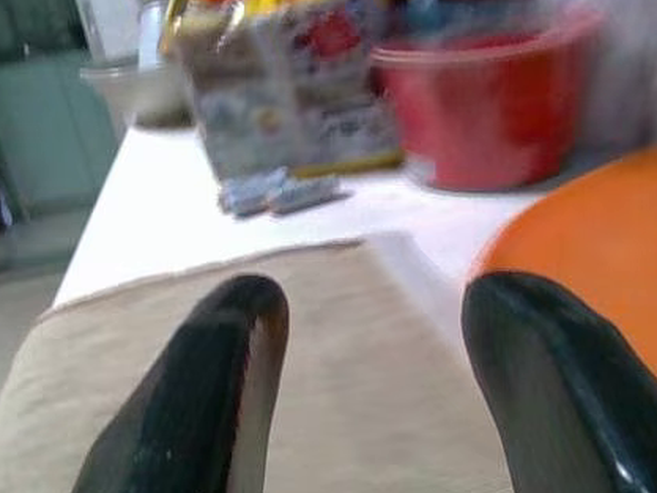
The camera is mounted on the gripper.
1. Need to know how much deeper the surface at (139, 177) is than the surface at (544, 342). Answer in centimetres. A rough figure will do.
around 42 centimetres
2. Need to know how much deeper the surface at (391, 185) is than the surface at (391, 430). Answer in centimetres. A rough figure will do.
around 20 centimetres
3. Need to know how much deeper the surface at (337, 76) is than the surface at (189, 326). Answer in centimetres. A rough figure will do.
around 33 centimetres
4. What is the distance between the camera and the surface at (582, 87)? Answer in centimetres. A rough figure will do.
around 36 centimetres
